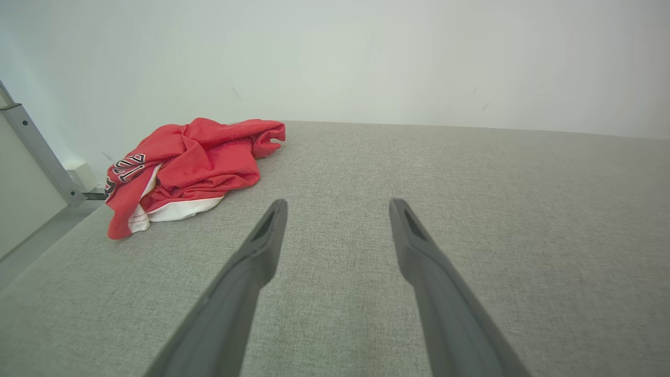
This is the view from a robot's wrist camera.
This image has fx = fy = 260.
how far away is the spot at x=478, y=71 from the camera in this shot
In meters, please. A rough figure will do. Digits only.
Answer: 0.53
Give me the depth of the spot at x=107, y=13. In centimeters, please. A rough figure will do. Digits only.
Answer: 52
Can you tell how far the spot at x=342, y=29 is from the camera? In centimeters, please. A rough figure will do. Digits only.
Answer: 51
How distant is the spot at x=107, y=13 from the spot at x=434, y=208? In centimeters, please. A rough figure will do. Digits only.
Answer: 78
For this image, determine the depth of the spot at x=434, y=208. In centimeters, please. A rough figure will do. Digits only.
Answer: 25
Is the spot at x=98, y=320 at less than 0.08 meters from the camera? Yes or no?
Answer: No.
